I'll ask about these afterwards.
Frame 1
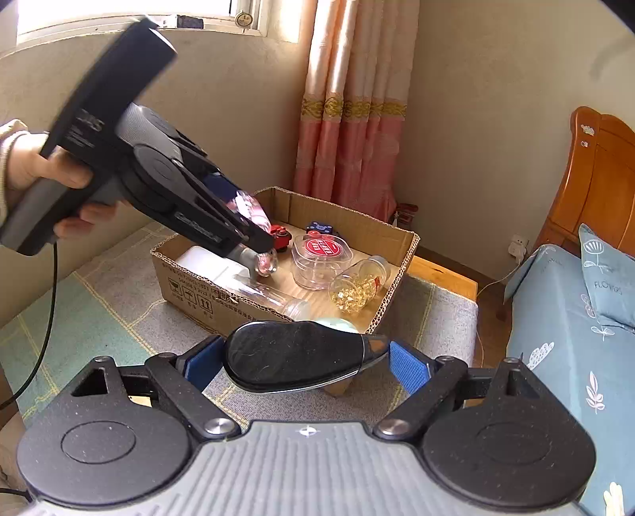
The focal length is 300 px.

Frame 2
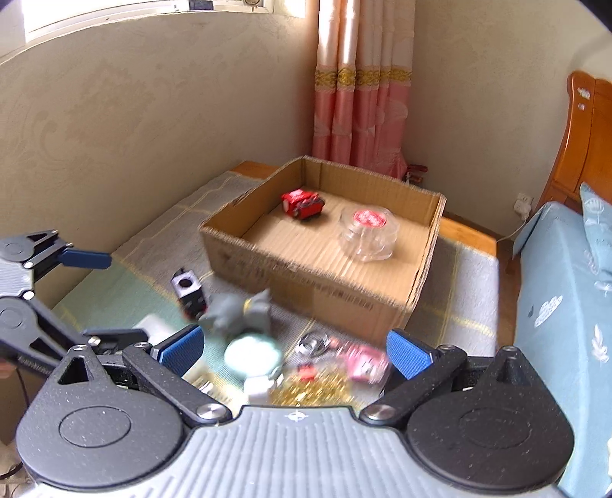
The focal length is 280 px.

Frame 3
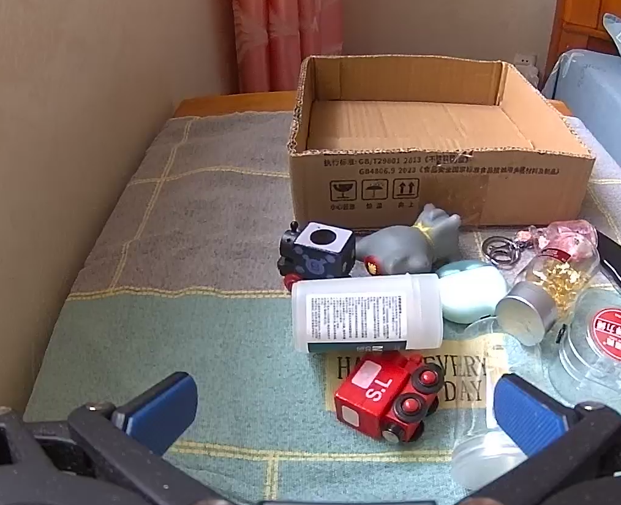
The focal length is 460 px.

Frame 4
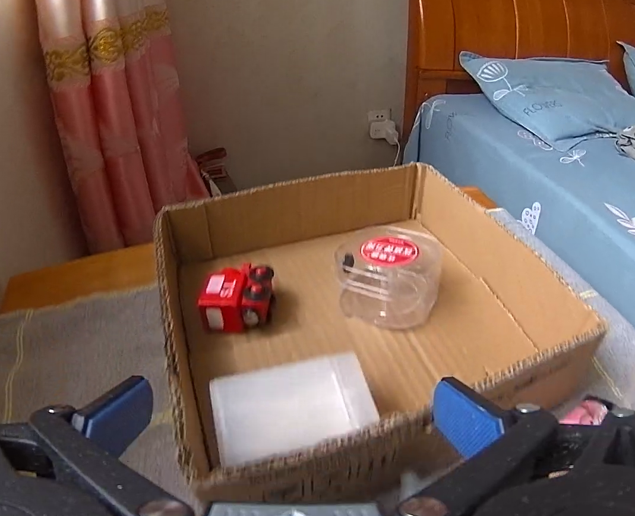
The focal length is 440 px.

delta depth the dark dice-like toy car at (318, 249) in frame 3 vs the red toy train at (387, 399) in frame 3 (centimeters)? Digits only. 6.4
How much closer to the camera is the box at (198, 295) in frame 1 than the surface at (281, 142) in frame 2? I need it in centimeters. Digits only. 44.8
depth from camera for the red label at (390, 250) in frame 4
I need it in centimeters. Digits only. 32.5
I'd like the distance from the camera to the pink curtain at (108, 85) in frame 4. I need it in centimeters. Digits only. 55.0
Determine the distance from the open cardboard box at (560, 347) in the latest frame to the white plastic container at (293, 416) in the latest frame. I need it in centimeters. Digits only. 15.0
